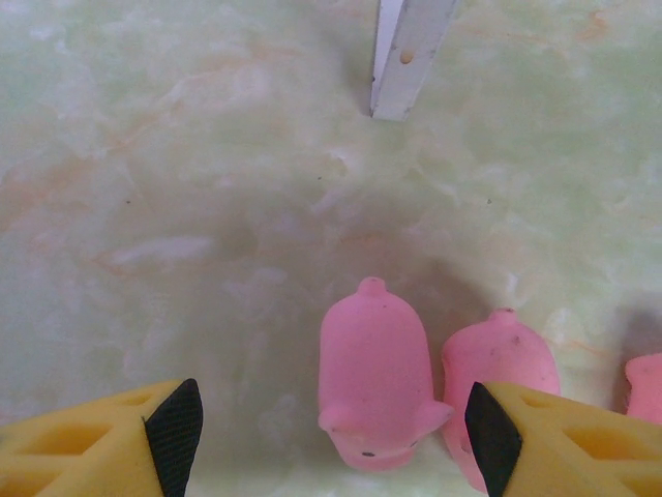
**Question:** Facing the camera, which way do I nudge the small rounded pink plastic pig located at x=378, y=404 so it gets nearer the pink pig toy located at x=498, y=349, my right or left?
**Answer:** Left

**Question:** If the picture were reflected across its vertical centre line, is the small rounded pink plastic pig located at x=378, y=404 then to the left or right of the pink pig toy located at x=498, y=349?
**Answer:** Right

